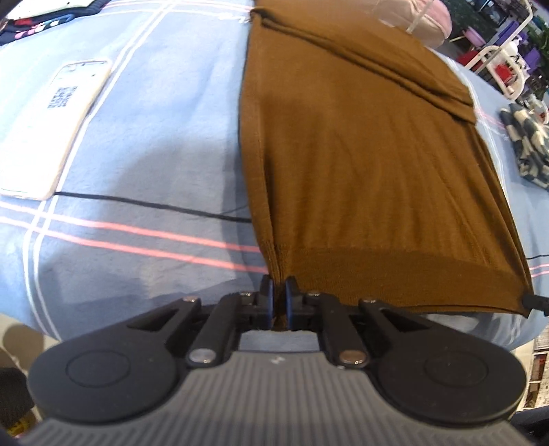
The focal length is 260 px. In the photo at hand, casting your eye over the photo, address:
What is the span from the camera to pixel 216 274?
0.177m

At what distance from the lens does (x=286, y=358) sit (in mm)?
61

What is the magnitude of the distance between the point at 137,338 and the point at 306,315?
6.2 cm

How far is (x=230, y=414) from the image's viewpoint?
0.042m

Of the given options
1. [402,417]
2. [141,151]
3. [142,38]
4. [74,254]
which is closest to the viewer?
[402,417]

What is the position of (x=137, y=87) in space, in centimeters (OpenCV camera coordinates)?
(-15.2, -14.5, 21.6)

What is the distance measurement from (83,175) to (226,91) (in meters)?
0.168

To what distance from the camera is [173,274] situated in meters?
0.169

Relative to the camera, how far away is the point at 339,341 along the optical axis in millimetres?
66

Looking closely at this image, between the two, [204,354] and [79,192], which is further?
[79,192]

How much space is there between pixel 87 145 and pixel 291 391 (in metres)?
0.254

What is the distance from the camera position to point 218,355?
0.061 metres

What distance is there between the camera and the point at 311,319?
0.305 feet

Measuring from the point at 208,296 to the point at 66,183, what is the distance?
0.165 meters

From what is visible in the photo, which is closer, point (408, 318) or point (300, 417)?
point (300, 417)

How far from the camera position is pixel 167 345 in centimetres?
6.4

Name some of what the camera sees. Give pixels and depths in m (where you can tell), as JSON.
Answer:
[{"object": "white phone", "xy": [51, 130]}, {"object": "blue striped bed sheet", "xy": [154, 144]}, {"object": "brown knit sweater", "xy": [360, 165], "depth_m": 0.217}]

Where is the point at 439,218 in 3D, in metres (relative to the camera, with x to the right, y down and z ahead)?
(0.172, -0.003, 0.226)
